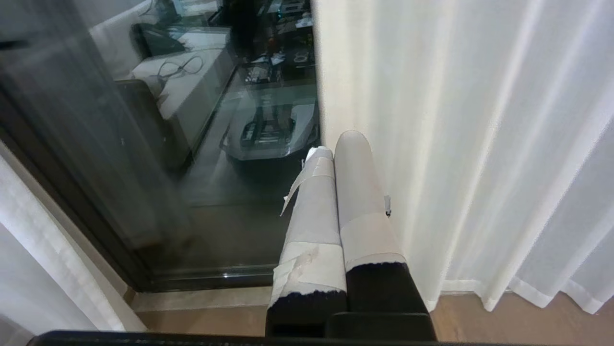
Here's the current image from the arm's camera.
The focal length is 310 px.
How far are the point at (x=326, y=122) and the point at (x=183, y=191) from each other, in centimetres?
64.3 centimetres
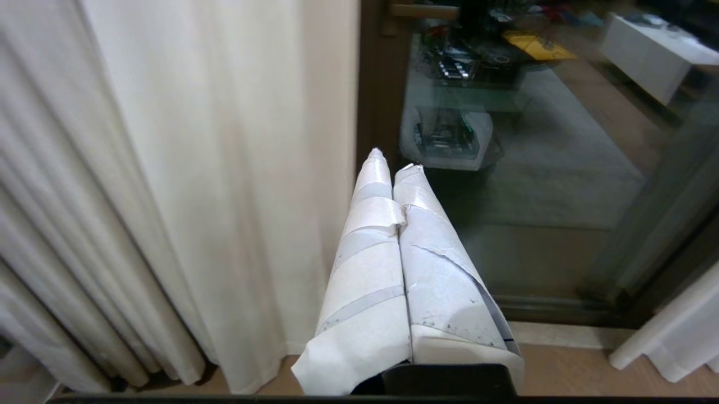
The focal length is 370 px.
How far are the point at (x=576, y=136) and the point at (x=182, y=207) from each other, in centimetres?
91.9 centimetres
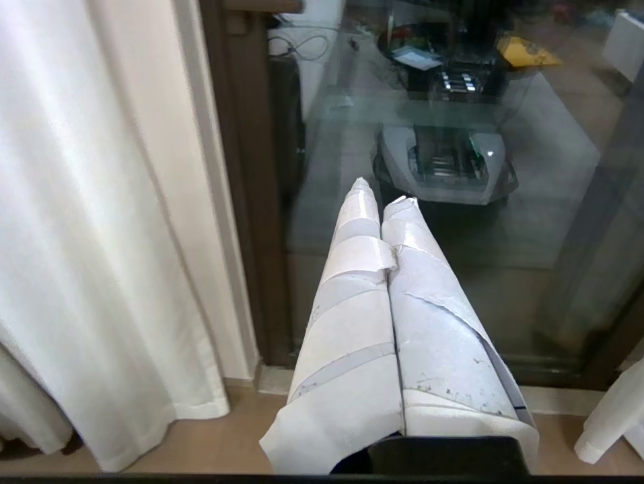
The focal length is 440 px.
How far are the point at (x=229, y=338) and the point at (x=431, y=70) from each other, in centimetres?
80.3 centimetres
